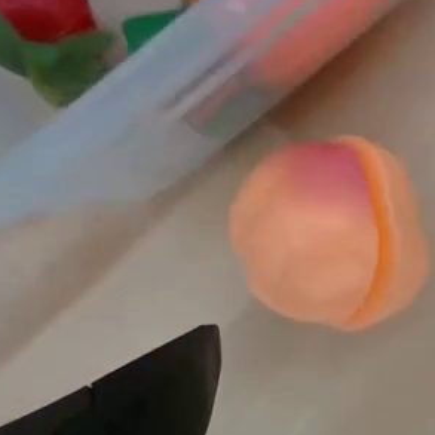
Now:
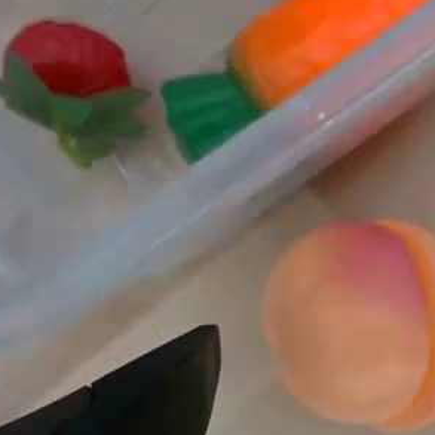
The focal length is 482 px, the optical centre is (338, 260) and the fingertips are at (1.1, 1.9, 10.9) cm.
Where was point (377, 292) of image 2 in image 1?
[329, 200]
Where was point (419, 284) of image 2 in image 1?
[368, 191]
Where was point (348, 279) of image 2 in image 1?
[303, 192]
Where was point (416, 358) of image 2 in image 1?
[366, 258]
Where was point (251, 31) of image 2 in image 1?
out of view
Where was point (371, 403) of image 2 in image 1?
[329, 303]
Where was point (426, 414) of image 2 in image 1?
[380, 313]
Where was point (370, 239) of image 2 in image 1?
[324, 157]
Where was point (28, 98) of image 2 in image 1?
[0, 45]
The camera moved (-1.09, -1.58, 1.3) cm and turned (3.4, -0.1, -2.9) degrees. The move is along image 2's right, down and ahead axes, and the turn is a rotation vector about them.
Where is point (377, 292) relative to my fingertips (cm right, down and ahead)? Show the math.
Match in image 1: (329, 200)
Lens distortion: small
Without the rotation = (329, 200) rotated by (-3.4, 0.1, 2.9) degrees = (332, 229)
Shift in y = 229 − 292 = -63 px
Pixels from centre = 229 − 260 = -31 px
Depth = (focal length × move down − pixels from centre × move ahead) / shift = (482 × (-1.58) − (-31) × 1.3) / (-63) = (-761.56 − (-40.3)) / (-63) = -721.26 / (-63) = 11.4 cm
Right of the camera = (x − centre x) × depth / focal length = (377 − 338) × 11.4 / 482 = 0.9 cm
Down from the camera = (y − centre y) × depth / focal length = (292 − 260) × 11.4 / 482 = 0.8 cm
From the fingertips = (right, down, depth) − fingertips = (0.9, 0.8, 11.4) − (1.1, 1.9, 10.9) = (-0.2, -1.1, 0.5) cm
Between the fingers? maybe
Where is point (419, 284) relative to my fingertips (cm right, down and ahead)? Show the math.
Match in image 1: (368, 191)
Lens distortion: small
Without the rotation = (368, 191) rotated by (-3.4, 0.1, 2.9) degrees = (371, 222)
Shift in y = 222 − 284 = -62 px
Pixels from centre = 222 − 260 = -38 px
Depth = (focal length × move down − pixels from centre × move ahead) / shift = (482 × (-1.58) − (-38) × 1.3) / (-62) = (-761.56 − (-49.4)) / (-62) = -712.16 / (-62) = 11.5 cm
Right of the camera = (x − centre x) × depth / focal length = (419 − 338) × 11.5 / 482 = 1.9 cm
Down from the camera = (y − centre y) × depth / focal length = (284 − 260) × 11.5 / 482 = 0.6 cm
From the fingertips = (right, down, depth) − fingertips = (1.9, 0.6, 11.5) − (1.1, 1.9, 10.9) = (0.8, -1.3, 0.6) cm
Between the fingers? maybe
